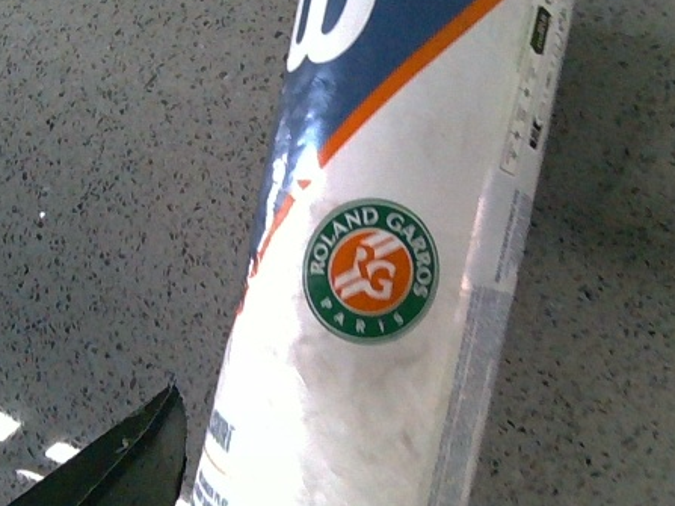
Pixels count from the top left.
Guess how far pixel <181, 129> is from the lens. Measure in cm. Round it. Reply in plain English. From where the picture was taken, pixel <181, 129> is about 23 centimeters away.
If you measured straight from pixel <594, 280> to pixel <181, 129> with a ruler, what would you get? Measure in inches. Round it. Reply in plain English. Taking depth into account, pixel <594, 280> and pixel <181, 129> are 6 inches apart.
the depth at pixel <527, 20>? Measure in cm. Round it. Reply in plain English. The depth of pixel <527, 20> is 13 centimeters.
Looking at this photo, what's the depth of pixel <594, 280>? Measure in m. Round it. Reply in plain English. From the lens, pixel <594, 280> is about 0.18 meters away.
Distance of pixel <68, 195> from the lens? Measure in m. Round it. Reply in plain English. From where the picture was taken, pixel <68, 195> is about 0.25 meters away.
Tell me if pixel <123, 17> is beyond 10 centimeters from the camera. yes
